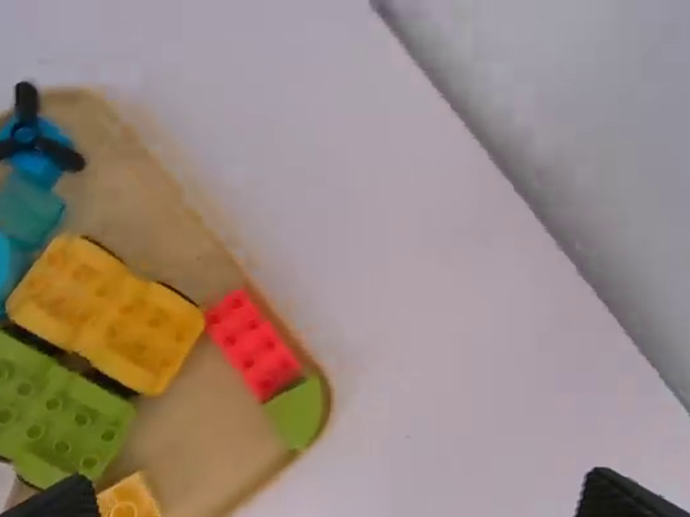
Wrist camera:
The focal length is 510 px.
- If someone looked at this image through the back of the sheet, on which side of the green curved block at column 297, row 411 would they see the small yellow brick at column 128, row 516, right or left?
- right
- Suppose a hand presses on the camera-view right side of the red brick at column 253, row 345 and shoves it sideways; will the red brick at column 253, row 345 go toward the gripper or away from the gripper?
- away from the gripper
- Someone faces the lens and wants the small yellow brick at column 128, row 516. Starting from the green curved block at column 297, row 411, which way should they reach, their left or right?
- right
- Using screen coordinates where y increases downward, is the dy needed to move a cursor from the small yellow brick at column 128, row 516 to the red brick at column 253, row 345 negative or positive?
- negative
